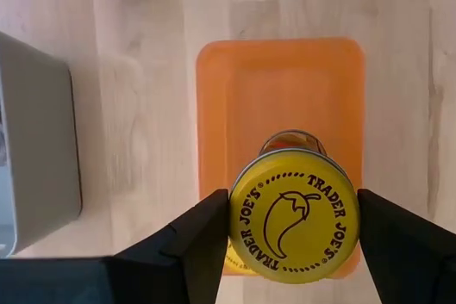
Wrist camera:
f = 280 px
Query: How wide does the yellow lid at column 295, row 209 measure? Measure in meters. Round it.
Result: 0.04
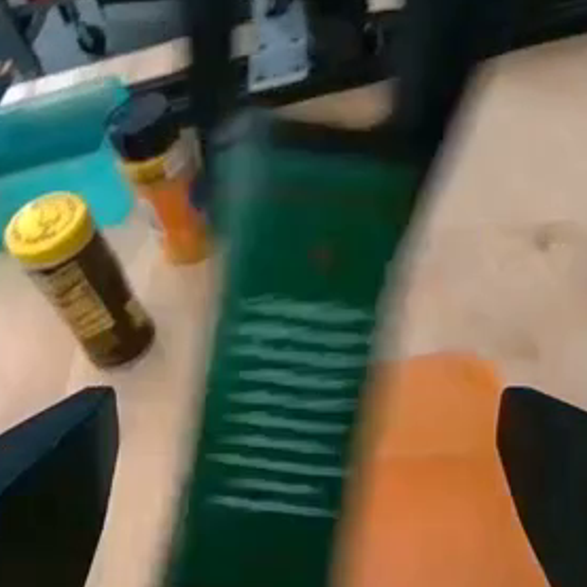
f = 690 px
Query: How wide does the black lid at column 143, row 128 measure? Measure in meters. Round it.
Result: 0.04
